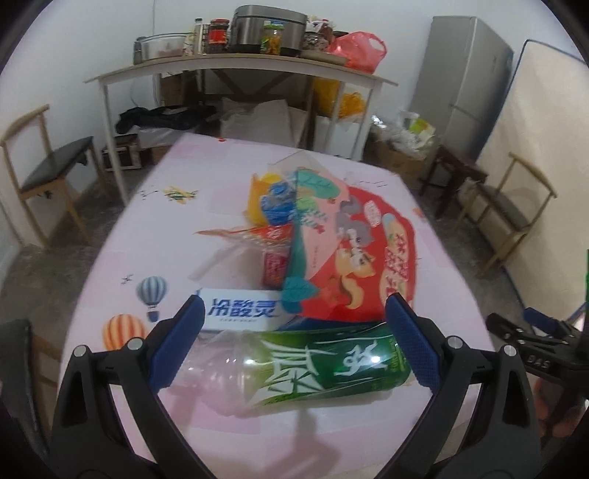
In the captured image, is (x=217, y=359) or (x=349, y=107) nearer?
(x=217, y=359)

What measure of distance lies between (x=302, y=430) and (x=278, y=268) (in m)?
0.17

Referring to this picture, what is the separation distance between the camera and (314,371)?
146 millimetres

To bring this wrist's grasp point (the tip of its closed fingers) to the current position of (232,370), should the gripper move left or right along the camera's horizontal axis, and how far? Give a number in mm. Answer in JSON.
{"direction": "left", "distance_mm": 46}

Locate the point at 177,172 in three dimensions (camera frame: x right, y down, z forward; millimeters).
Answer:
(-254, -136, 424)

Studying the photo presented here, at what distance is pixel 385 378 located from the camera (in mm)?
150

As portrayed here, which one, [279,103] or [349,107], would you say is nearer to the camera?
[279,103]

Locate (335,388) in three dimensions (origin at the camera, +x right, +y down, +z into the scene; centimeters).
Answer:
(3.1, 11.9, 14.5)

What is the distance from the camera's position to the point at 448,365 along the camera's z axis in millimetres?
55

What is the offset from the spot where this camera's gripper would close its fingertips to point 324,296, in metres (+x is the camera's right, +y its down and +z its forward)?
(0.022, 0.012, 0.039)

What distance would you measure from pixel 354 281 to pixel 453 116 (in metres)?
1.84

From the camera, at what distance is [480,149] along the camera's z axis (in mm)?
1321

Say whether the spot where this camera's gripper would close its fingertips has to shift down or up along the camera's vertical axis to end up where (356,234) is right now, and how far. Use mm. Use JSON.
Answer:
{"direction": "up", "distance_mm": 36}

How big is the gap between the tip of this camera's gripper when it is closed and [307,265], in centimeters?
4.1

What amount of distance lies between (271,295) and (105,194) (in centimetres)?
142.4

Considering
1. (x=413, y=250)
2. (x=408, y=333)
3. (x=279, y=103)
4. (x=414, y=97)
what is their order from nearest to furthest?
(x=408, y=333), (x=413, y=250), (x=279, y=103), (x=414, y=97)

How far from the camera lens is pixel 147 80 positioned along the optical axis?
92.3 centimetres

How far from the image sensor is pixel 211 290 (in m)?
0.21

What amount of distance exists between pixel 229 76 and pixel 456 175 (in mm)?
1718

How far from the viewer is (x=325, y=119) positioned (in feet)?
4.79

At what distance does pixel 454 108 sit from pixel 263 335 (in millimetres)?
1914

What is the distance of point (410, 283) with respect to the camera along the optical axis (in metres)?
0.24

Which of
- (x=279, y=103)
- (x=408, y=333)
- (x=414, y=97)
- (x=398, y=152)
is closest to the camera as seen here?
(x=408, y=333)

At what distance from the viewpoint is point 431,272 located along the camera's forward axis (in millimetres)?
321

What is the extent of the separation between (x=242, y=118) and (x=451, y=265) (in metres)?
1.13

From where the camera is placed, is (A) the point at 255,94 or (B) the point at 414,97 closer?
(A) the point at 255,94

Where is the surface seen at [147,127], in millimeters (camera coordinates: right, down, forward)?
(-703, -511, 804)
